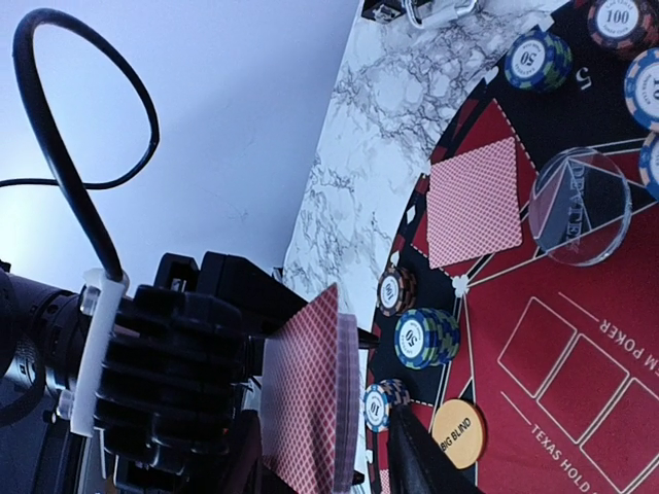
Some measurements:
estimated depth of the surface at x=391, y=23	37 cm
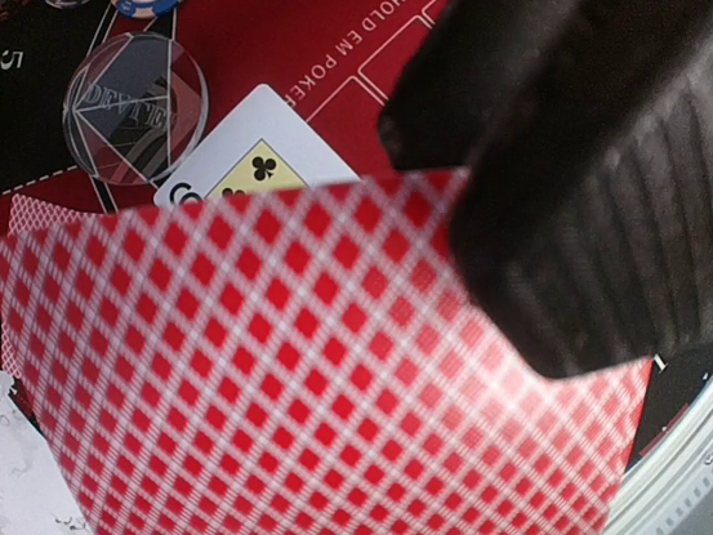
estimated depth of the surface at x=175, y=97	15 cm
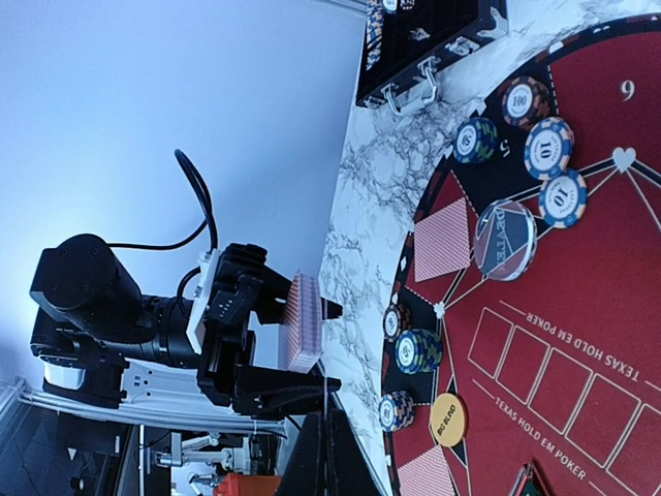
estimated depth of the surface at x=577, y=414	16 cm
